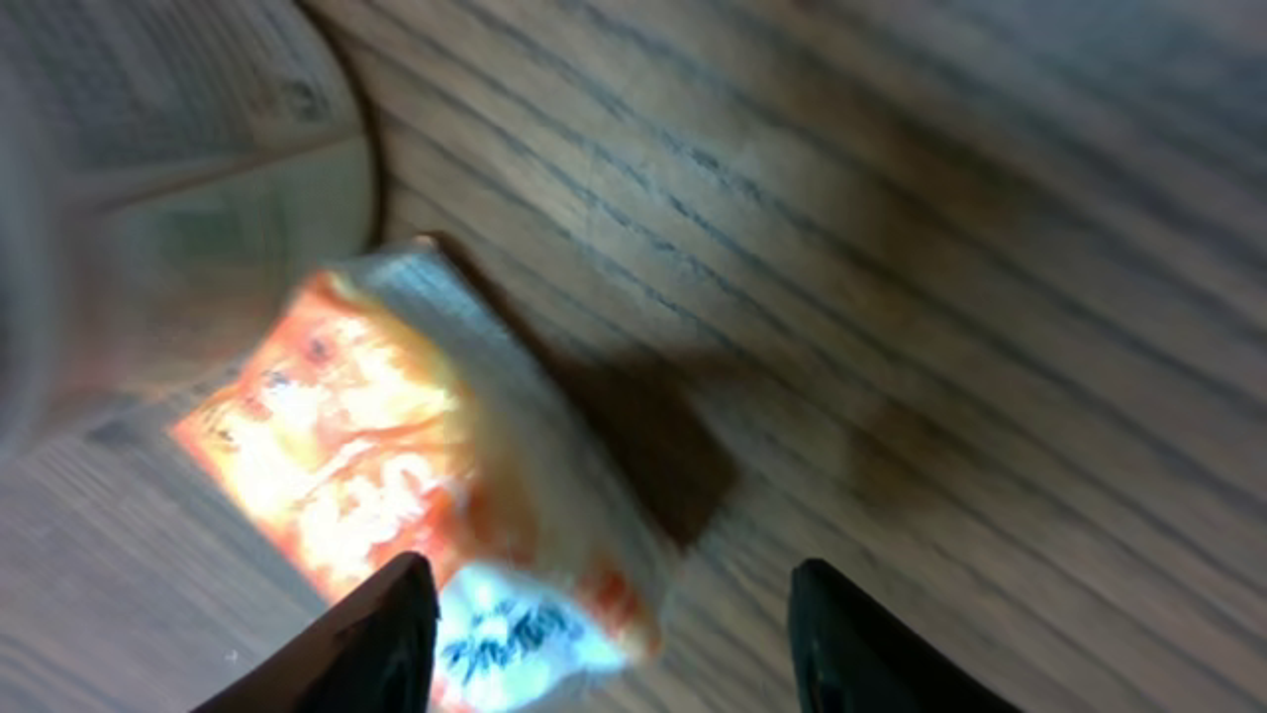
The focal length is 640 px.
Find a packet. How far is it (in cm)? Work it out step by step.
Pixel: (392, 438)
Endpoints: (284, 319), (607, 673)
Apparent size = √((607 − 284)² + (673 − 319)²) = 479 px
Physical size ≈ 7.4 cm
Depth = focal length × physical size / apparent size = 640 × 7.4 / 479 = 9.9 cm
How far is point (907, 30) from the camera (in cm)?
8.5
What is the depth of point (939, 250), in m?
0.093
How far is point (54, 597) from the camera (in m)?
0.178
